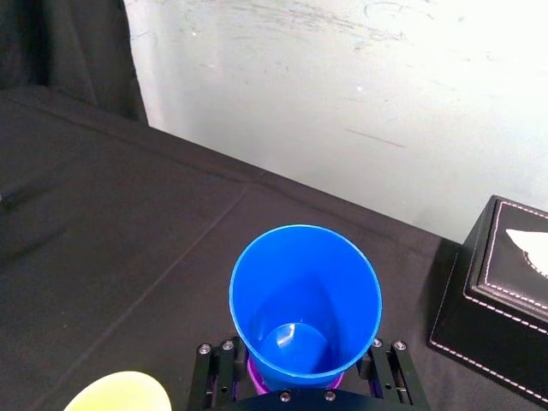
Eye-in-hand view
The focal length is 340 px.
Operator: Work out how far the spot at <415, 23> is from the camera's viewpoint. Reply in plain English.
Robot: I'd say 51.7 cm.
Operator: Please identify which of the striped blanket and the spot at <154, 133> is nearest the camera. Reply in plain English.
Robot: I can't spot any striped blanket.
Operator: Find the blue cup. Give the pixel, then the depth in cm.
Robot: <304, 300>, 18.5 cm
